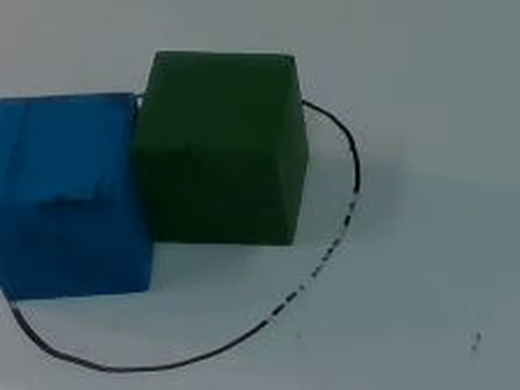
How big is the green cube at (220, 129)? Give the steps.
Actual span ≈ 6.5 cm
Endpoints: (220, 54), (220, 242)
Span in pixels = 242 - 54 = 188 px
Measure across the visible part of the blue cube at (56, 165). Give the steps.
Actual span ≈ 6.9 cm
Endpoints: (51, 95), (66, 297)
Span in pixels = sqrt((66 - 51)^2 + (297 - 95)^2) = 203 px
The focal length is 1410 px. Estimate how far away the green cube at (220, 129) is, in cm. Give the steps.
Depth = focal length * actual span / span in pixels = 1410 * 6.5 / 188 = 48.8 cm
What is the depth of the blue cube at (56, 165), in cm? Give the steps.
Depth = focal length * actual span / span in pixels = 1410 * 6.9 / 203 = 47.9 cm
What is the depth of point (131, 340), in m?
0.478
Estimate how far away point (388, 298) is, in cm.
48.7
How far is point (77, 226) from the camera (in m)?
0.461
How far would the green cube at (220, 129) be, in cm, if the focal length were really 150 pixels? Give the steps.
Depth = focal length * actual span / span in pixels = 150 * 6.5 / 188 = 5.2 cm
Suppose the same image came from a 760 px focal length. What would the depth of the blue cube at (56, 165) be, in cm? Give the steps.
Depth = focal length * actual span / span in pixels = 760 * 6.9 / 203 = 25.8 cm
